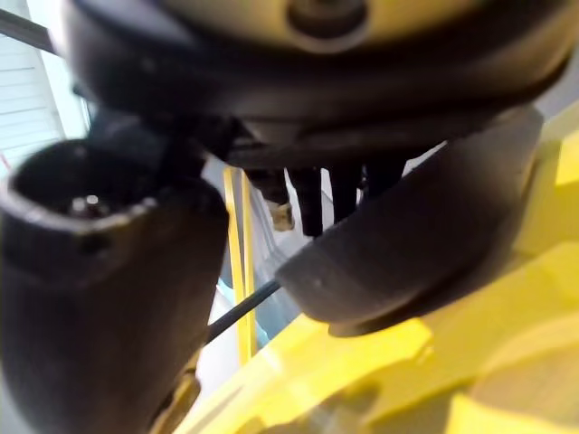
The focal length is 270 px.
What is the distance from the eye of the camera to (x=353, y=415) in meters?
0.08

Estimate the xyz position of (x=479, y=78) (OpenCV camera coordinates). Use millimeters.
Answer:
(33, -26, 49)

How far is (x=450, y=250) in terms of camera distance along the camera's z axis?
8.7cm

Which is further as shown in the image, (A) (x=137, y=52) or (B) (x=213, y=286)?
(B) (x=213, y=286)

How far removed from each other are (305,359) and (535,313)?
0.10m

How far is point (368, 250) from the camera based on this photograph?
0.09 m

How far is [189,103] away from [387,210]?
0.204 ft

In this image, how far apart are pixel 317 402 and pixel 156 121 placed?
9.9 cm

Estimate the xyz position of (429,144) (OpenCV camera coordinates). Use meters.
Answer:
(0.030, -0.018, 0.062)

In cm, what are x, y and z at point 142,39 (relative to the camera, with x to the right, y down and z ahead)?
(-2.4, -2.9, 4.3)

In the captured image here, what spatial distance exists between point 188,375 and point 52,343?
0.115ft

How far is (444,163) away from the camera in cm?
8.3

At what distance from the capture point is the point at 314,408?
0.09 m

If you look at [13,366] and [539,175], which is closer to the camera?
[13,366]

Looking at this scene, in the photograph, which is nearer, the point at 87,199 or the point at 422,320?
the point at 87,199

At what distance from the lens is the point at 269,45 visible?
4.4 cm

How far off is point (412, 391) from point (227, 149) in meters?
0.07

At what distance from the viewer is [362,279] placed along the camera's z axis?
9.4cm

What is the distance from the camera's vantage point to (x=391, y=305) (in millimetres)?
93

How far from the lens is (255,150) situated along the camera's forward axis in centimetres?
6.3

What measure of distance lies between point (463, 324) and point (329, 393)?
0.05m

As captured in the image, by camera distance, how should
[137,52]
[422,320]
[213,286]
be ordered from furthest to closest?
[422,320] → [213,286] → [137,52]

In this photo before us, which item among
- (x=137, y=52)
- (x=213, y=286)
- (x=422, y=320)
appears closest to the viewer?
(x=137, y=52)
